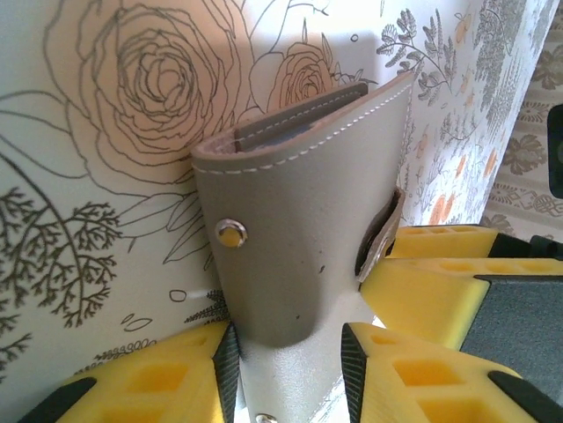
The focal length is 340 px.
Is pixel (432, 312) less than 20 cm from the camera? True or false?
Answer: true
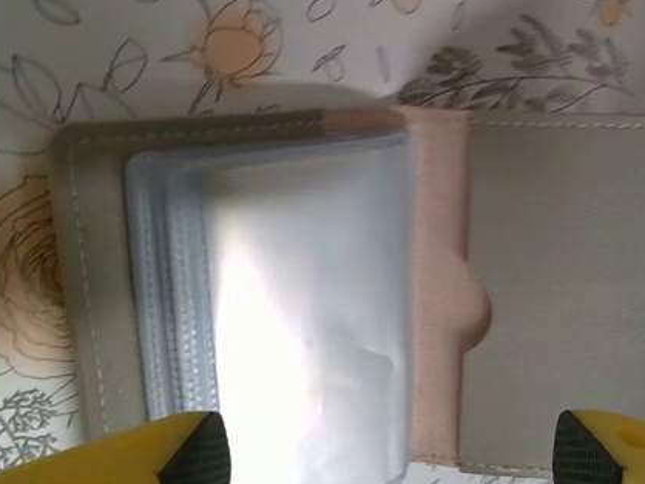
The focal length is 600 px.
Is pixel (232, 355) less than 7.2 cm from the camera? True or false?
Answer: false
